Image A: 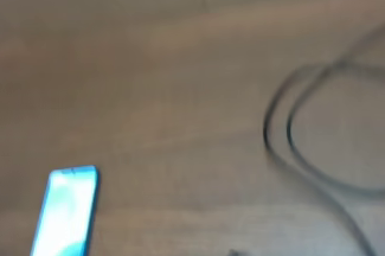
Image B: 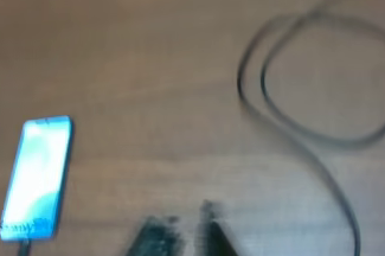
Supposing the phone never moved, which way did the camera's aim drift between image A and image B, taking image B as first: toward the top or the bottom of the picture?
the top
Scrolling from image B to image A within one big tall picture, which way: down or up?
up
